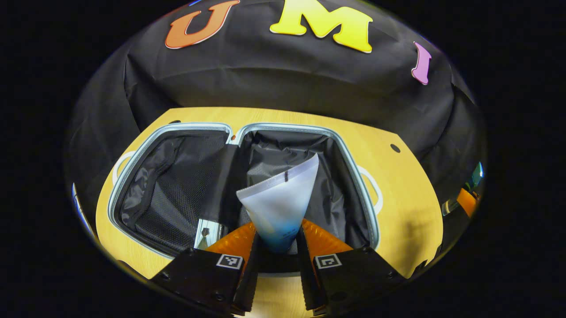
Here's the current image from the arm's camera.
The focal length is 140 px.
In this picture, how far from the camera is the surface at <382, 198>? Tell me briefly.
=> 27.2 centimetres.
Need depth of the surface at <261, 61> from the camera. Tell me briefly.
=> The camera is 33.4 centimetres from the surface at <261, 61>.
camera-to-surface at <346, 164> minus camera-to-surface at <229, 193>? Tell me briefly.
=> It's 6.9 centimetres farther away.
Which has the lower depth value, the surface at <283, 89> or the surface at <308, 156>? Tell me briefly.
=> The surface at <308, 156> is nearer the lens.
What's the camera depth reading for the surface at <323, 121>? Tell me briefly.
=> Depth: 48.1 centimetres.
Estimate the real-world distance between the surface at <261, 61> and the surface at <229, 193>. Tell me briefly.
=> They're about 43.4 centimetres apart.
